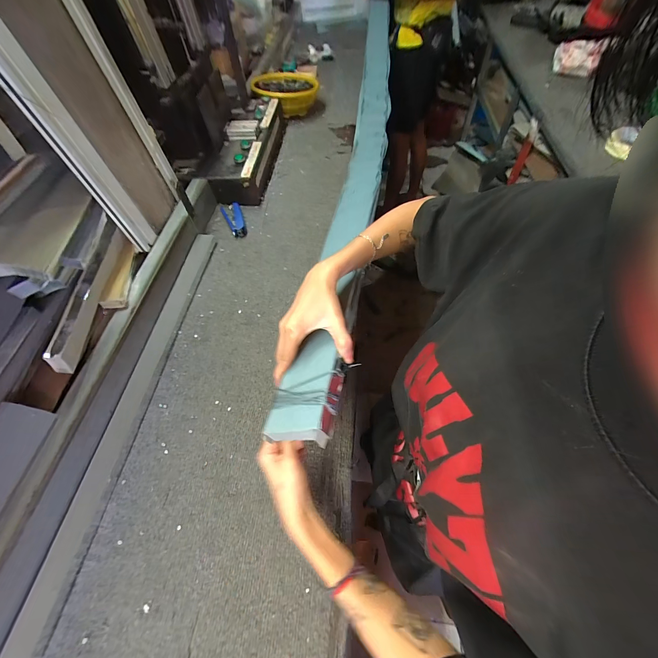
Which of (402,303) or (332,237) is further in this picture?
(402,303)

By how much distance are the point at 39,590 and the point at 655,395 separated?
26.15 inches

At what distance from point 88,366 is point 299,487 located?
1.335ft

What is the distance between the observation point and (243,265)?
666mm

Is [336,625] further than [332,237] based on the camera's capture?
No

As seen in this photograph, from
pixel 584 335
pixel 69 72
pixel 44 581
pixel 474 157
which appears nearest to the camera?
pixel 584 335

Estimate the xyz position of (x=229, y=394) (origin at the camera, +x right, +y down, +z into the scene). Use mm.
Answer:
(-174, 115, 503)

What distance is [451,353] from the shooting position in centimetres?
26.8

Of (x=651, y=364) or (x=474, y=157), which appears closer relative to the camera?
(x=651, y=364)

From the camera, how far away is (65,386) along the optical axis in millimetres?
452

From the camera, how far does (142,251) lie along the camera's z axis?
0.599 metres

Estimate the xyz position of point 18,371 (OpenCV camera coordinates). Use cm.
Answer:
(-45.8, 6.3, 42.4)

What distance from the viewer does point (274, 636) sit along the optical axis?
0.344 meters

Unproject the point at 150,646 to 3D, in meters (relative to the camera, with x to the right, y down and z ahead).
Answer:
(-0.213, 0.380, 0.344)

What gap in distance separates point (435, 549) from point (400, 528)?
0.687 feet

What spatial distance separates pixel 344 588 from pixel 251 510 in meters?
0.169

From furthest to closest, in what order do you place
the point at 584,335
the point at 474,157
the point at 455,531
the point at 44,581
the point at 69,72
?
1. the point at 474,157
2. the point at 69,72
3. the point at 44,581
4. the point at 455,531
5. the point at 584,335

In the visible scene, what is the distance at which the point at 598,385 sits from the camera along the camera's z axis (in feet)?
0.515

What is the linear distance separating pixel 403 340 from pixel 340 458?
1.133 metres

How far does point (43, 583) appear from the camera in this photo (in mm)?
380

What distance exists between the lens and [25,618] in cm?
36.1

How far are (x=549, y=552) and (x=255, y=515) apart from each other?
0.364 m

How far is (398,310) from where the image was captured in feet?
5.205
